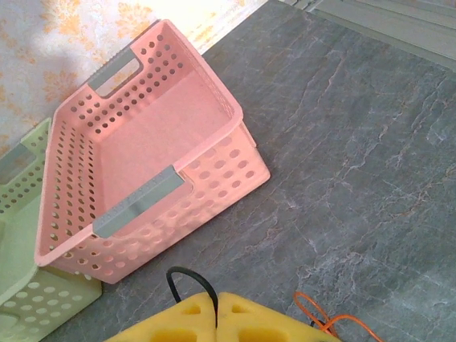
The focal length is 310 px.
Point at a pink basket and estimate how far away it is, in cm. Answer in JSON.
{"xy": [148, 160], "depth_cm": 40.2}
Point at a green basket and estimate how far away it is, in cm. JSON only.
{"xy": [13, 301], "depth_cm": 26.7}
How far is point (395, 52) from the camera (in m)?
0.291
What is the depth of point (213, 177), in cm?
25.3
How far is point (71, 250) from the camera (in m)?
0.255
